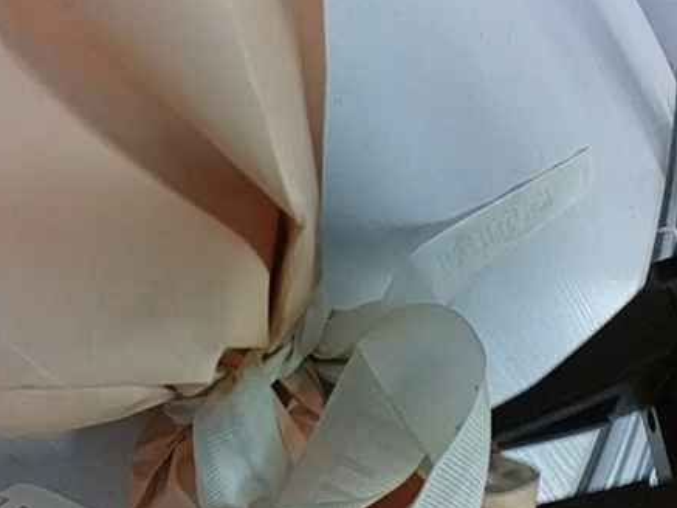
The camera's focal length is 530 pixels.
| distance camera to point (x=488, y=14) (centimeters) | 26.8 |
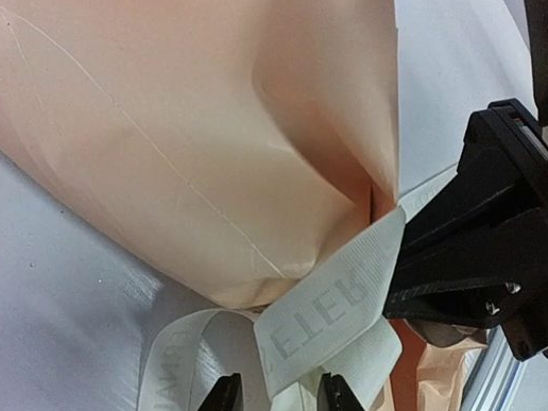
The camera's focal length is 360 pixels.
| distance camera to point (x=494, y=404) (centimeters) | 27.3 |
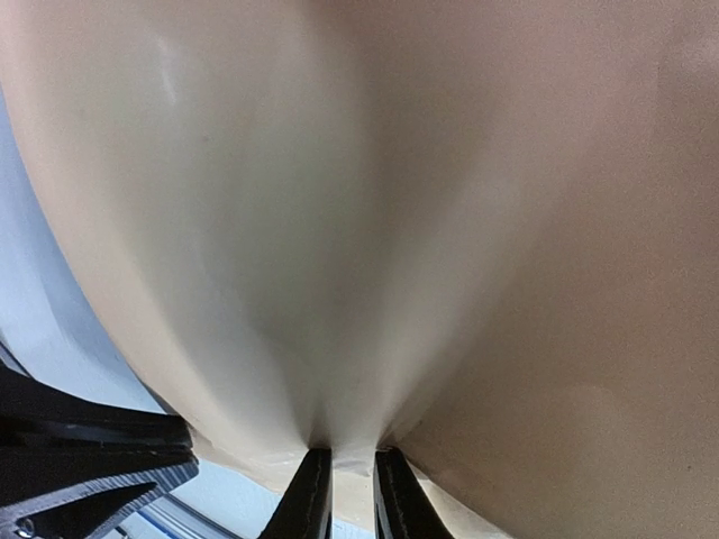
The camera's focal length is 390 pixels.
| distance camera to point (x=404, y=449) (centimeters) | 8.5 |
